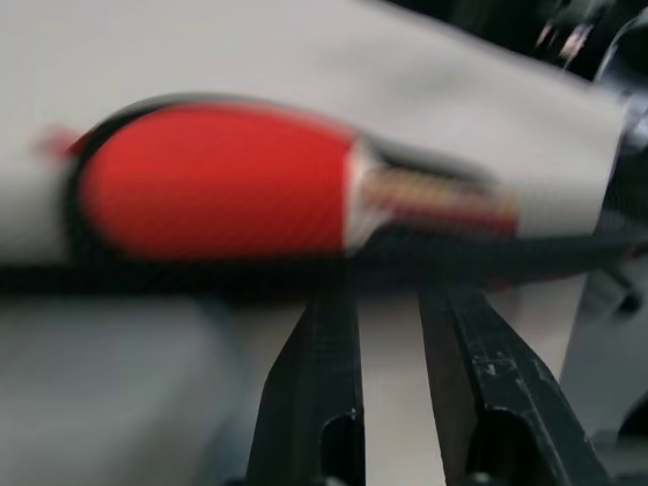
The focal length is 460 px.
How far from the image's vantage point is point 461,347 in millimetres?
69

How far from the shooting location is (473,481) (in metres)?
0.056

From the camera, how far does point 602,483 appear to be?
2.21 inches

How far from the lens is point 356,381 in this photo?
6.6 cm

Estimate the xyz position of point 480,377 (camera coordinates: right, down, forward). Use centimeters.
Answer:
(2.2, 1.9, 6.4)

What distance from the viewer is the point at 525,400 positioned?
61 mm

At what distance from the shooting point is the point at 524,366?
0.066m

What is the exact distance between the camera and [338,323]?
3.07 inches

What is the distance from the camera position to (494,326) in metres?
0.074

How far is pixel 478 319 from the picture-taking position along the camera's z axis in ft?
0.247
